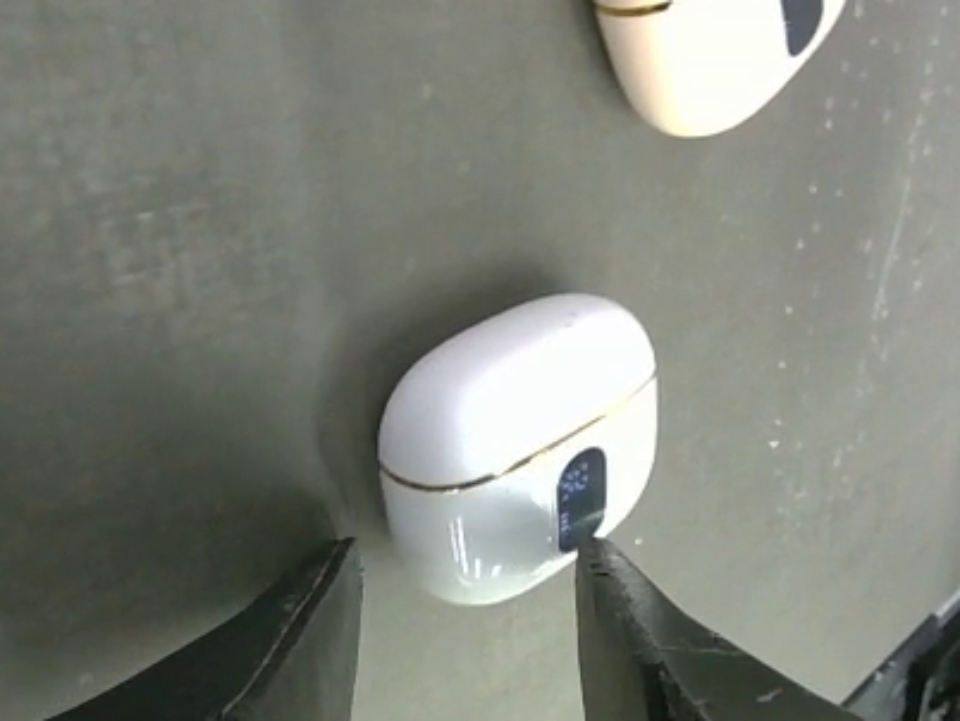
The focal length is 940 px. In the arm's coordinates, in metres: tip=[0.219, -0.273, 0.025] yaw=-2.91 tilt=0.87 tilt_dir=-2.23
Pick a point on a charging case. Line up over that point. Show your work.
Charging case: at (521, 428)
Spot straight below the gripper: (462, 563)
Error right in the image ≈ 0.005 m
Error up in the image ≈ 0.024 m
Image right, in the arm's axes = (cos(yaw), sin(yaw)) = (cos(-2.91), sin(-2.91)) = (-0.973, -0.230)
Image up, in the arm's axes = (-sin(yaw), cos(yaw)) = (0.230, -0.973)
Move = error right × image right + error up × image up = 0.005 × (-0.973, -0.230) + 0.024 × (0.230, -0.973) = (0.001, -0.025) m
Target = tip + move = (0.219, -0.273) + (0.001, -0.025) = (0.220, -0.298) m
Length of the move = √(0.001² + (-0.025)²) = 0.025 m
Lined up to begin with (within 0.02 m)? 0.025 ≥ 0.02, so no
